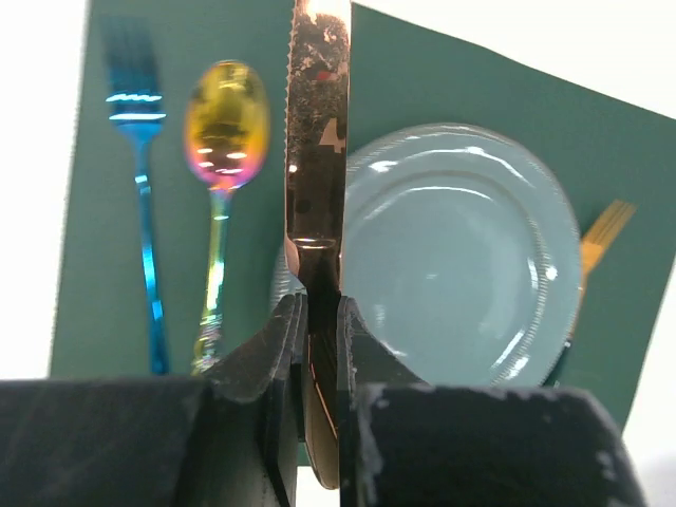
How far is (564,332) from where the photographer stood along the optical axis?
0.996ft

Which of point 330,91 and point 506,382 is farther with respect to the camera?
point 506,382

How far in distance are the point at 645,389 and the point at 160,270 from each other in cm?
41.8

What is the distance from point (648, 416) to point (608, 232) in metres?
0.19

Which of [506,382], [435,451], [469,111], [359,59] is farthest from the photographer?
[506,382]

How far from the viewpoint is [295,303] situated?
0.13 metres

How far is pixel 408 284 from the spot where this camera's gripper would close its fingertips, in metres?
0.13

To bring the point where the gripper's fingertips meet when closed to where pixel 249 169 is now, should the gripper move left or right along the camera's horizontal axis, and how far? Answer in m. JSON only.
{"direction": "left", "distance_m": 0.045}

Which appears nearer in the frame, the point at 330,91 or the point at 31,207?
the point at 330,91

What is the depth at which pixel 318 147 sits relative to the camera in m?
0.12

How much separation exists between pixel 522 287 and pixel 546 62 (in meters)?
0.15

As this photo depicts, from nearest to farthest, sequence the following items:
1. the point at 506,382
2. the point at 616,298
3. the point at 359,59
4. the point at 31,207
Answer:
the point at 31,207 < the point at 359,59 < the point at 506,382 < the point at 616,298

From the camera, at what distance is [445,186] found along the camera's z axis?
26.5cm

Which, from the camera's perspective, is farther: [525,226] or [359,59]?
[525,226]

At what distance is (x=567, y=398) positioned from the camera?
3.3cm

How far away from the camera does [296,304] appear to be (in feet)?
0.41

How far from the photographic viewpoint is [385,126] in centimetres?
25.3

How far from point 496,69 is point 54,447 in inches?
11.80

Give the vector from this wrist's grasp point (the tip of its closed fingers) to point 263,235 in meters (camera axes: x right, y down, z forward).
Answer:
(-0.042, -0.030, 0.097)

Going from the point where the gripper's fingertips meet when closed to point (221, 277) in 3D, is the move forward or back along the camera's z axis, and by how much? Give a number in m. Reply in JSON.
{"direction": "forward", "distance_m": 0.094}

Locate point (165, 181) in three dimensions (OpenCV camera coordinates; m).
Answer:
(-0.097, -0.042, 0.226)

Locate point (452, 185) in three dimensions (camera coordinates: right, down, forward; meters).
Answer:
(0.071, -0.046, 0.266)

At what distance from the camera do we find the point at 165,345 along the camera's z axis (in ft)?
0.80

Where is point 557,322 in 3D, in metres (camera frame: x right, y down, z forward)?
(0.158, 0.048, 0.302)

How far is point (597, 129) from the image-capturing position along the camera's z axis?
0.981ft

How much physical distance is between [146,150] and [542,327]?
0.29m

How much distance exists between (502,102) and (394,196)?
100mm
